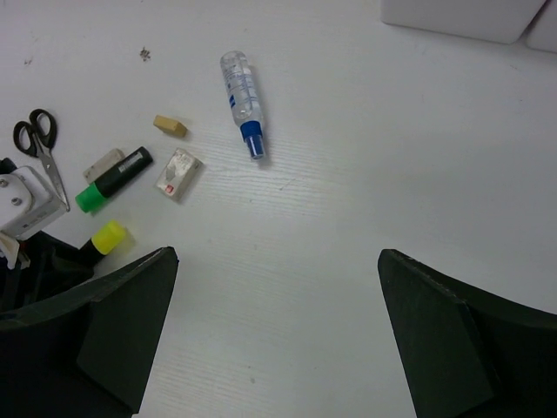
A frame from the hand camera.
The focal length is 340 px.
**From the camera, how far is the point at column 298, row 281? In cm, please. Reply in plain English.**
The estimated depth of the point at column 298, row 281 from the camera is 34.5 cm.

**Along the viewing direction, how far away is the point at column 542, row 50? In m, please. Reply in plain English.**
Seen from the camera, the point at column 542, row 50 lies at a depth of 0.336 m.

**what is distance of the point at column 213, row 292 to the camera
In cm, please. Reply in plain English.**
From where the picture was taken, the point at column 213, row 292 is about 36.4 cm away.

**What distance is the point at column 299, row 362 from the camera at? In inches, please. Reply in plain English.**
From where the picture was taken, the point at column 299, row 362 is about 12.9 in away.

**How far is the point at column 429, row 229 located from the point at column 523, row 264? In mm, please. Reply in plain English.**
The point at column 429, row 229 and the point at column 523, row 264 sit about 83 mm from each other.

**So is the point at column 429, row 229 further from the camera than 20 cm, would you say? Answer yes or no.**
Yes

